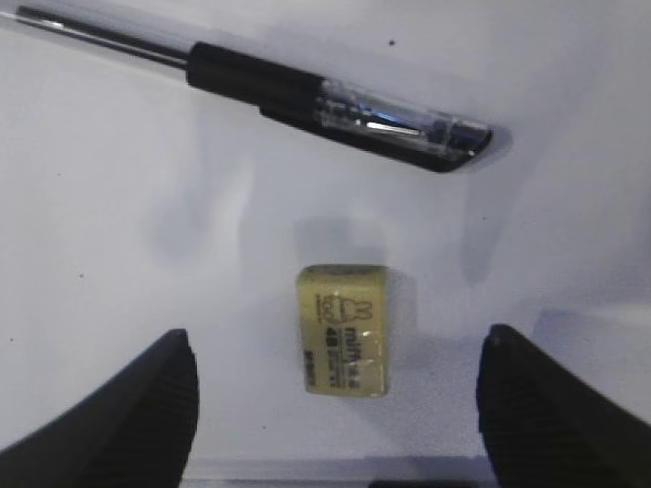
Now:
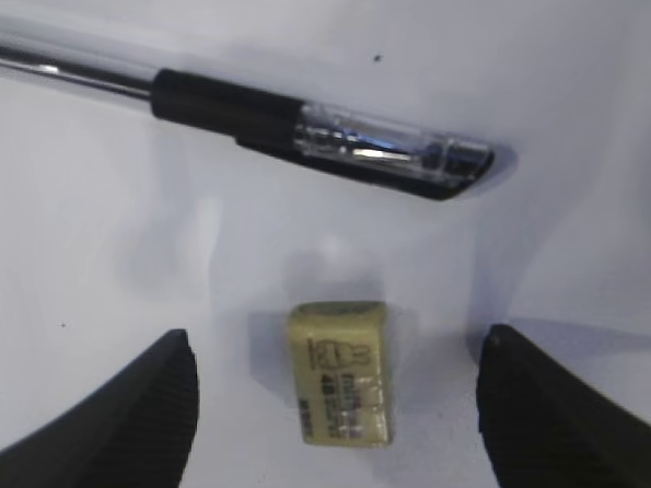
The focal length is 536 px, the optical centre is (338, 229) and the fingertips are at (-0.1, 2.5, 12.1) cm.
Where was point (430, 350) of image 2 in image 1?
[427, 313]
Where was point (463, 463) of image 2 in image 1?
[452, 419]
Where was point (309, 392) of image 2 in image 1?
[314, 343]
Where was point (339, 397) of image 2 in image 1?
[341, 349]
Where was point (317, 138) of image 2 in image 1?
[335, 111]
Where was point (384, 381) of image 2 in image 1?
[383, 336]
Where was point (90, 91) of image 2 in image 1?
[129, 58]
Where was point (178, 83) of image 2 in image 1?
[212, 55]
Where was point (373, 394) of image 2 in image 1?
[373, 347]
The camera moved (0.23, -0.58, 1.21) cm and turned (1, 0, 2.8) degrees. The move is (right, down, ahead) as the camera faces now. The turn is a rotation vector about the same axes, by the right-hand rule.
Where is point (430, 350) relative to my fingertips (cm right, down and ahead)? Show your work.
In image 1: (427, 313)
Lens distortion: small
With the camera's turn undone = (427, 313) rotated by (-1, 0, -2.8) degrees = (431, 318)
Disparity in y = 318 - 350 = -32 px
Pixels from centre = 318 - 229 = 89 px
Depth = (focal length · move down - pixels from centre · move ahead) / disparity = (536 · (-0.58) - 89 · 1.21) / (-32) = (-310.88 - 107.69) / (-32) = -418.57 / (-32) = 13.1 cm
Right of the camera = (x - centre x) · depth / focal length = (430 - 338) · 13.1 / 536 = 2.2 cm
Down from the camera = (y - centre y) · depth / focal length = (350 - 229) · 13.1 / 536 = 3.0 cm
Offset = (right, down, depth) - fingertips = (2.2, 3.0, 13.1) - (-0.1, 2.5, 12.1) = (2.3, 0.5, 1.0) cm
Between the fingers? maybe
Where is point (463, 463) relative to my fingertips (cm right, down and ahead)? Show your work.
In image 1: (452, 419)
Lens distortion: small
With the camera's turn undone = (452, 419) rotated by (-1, 0, -2.8) degrees = (462, 424)
Disparity in y = 424 - 463 = -39 px
Pixels from centre = 424 - 229 = 195 px
Depth = (focal length · move down - pixels from centre · move ahead) / disparity = (536 · (-0.58) - 195 · 1.21) / (-39) = (-310.88 - 235.95) / (-39) = -546.83 / (-39) = 14.0 cm
Right of the camera = (x - centre x) · depth / focal length = (463 - 338) · 14.0 / 536 = 3.3 cm
Down from the camera = (y - centre y) · depth / focal length = (463 - 229) · 14.0 / 536 = 6.1 cm
Offset = (right, down, depth) - fingertips = (3.3, 6.1, 14.0) - (-0.1, 2.5, 12.1) = (3.4, 3.6, 1.9) cm
Between the fingers? no
